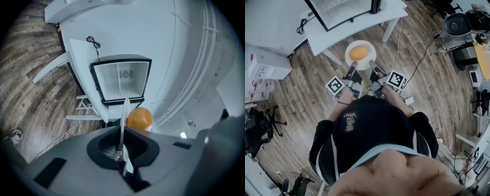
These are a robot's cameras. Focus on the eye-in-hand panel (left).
1. Which lies at a shorter distance from the camera: the spot at pixel (143, 46) or the food seen at (139, 118)? Tell me briefly.
The food seen at (139, 118), by the look of it.
2. Which lies at a shorter distance from the camera: the spot at pixel (169, 80) or the spot at pixel (89, 116)? Tell me briefly.
The spot at pixel (89, 116), by the look of it.
3. Which lies at a shorter distance from the camera: the spot at pixel (131, 93) or the spot at pixel (116, 58)? Tell me briefly.
The spot at pixel (116, 58), by the look of it.
4. Which lies at a shorter distance from the camera: the spot at pixel (147, 105) or the spot at pixel (162, 80)? Tell me briefly.
The spot at pixel (162, 80), by the look of it.
